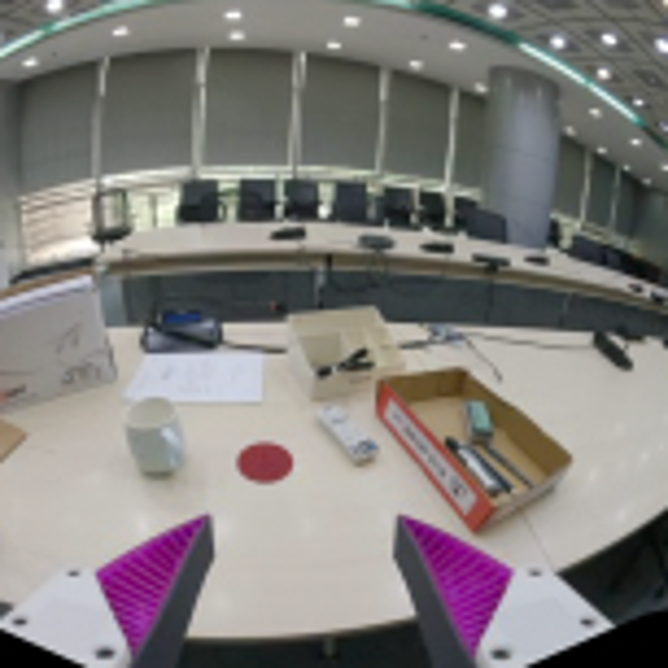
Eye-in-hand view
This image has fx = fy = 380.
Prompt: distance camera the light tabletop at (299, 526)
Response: The estimated depth of the light tabletop at (299, 526) from the camera is 1.6 feet.

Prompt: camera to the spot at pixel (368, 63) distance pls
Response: From the viewpoint of this photo, the spot at pixel (368, 63) is 15.6 feet away.

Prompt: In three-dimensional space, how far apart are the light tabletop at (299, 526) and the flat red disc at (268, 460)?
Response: The distance from the light tabletop at (299, 526) to the flat red disc at (268, 460) is 0.5 feet.

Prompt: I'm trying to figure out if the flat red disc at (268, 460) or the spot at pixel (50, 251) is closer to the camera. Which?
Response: Checking the flat red disc at (268, 460) against the spot at pixel (50, 251), the one with less depth is the flat red disc at (268, 460).

